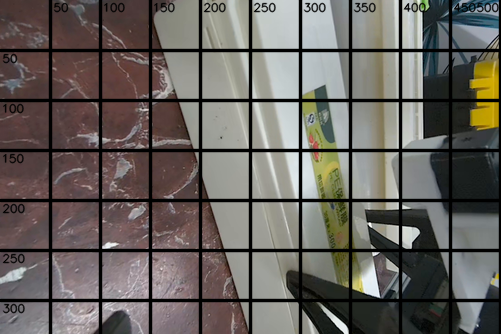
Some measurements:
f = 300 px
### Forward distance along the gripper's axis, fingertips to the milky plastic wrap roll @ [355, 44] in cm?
30.8 cm

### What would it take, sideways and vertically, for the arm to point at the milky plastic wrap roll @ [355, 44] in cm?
Right 12.0 cm; up 3.1 cm

